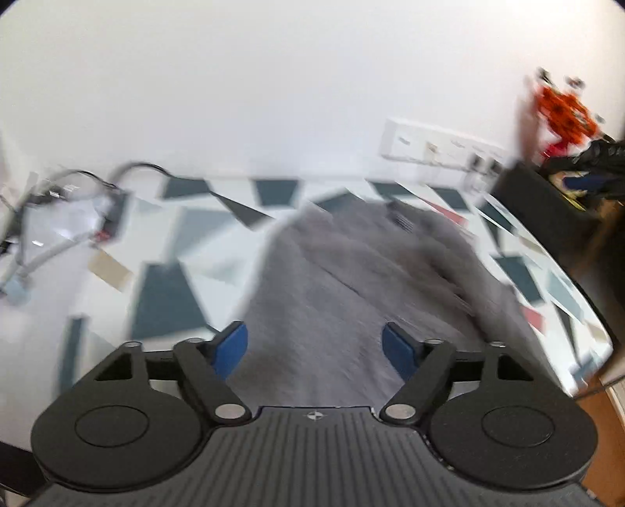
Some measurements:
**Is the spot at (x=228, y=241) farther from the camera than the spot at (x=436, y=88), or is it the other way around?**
the spot at (x=436, y=88)

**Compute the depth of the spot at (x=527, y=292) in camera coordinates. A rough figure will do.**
approx. 445 mm

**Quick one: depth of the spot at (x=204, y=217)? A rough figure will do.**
approx. 463 mm

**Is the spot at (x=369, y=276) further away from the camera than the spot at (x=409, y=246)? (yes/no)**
no

